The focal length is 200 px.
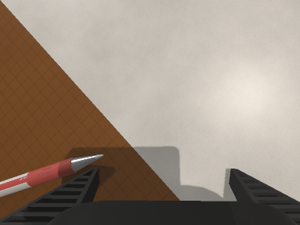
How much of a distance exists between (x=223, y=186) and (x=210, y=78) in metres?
0.069

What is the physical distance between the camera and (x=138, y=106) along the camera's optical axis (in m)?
0.145

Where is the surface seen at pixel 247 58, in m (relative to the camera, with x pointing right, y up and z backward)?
(0.064, 0.036, -0.131)

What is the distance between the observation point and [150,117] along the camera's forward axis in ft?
0.467

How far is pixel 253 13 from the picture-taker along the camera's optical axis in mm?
131

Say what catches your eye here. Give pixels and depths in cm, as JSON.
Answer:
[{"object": "pen", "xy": [23, 181], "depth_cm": 14.7}]

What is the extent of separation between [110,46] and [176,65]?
0.053 meters

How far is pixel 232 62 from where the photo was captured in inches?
5.21

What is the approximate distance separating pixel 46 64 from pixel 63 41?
22mm

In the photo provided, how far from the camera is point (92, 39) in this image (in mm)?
156

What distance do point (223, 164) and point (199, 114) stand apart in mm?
35

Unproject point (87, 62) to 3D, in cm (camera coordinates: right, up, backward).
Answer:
(-4.8, 3.8, -15.6)

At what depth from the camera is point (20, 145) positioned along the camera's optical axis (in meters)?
0.162

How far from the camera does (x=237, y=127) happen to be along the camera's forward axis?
12.9 centimetres

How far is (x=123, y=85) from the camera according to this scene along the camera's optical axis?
14.8 cm
